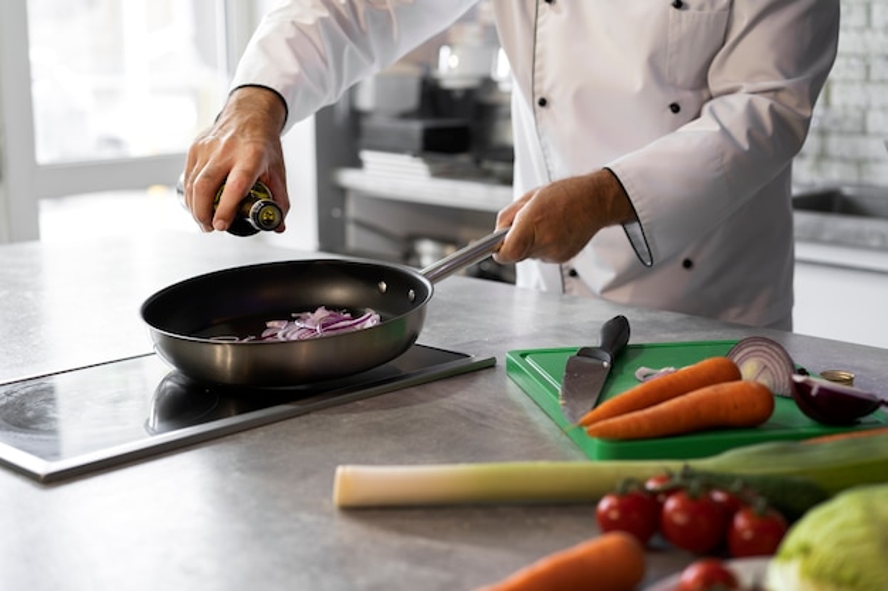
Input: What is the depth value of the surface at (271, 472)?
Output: 159 cm
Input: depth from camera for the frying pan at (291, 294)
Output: 201 cm
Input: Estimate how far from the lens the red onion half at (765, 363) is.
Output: 174 cm
